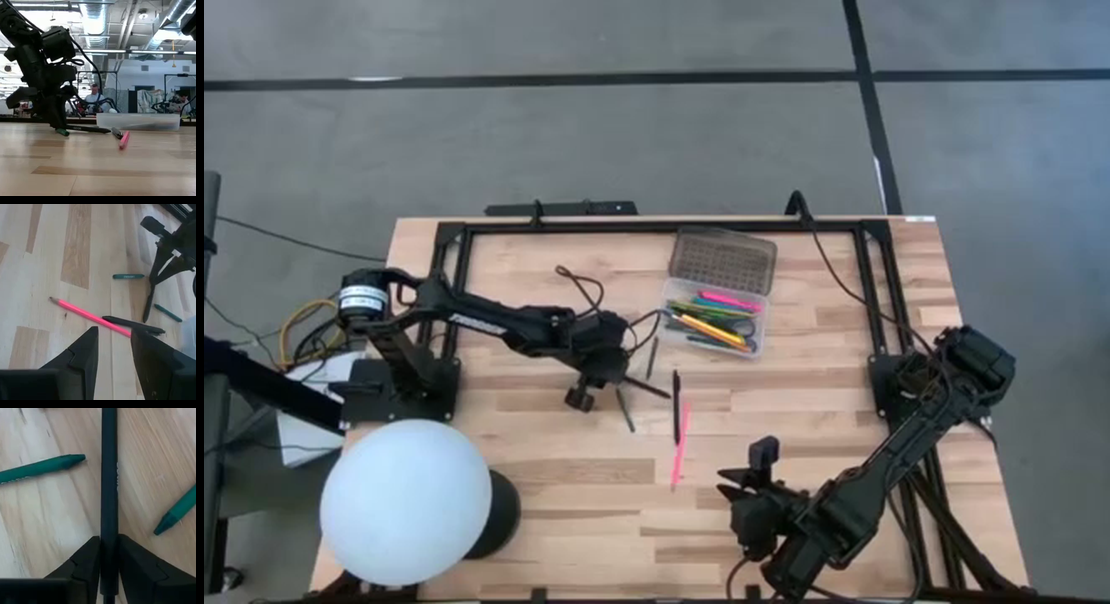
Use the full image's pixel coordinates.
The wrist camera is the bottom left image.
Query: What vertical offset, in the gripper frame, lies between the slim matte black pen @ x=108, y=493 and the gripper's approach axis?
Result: up: 0.033 m
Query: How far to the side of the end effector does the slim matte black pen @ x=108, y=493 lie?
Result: left: 0.003 m
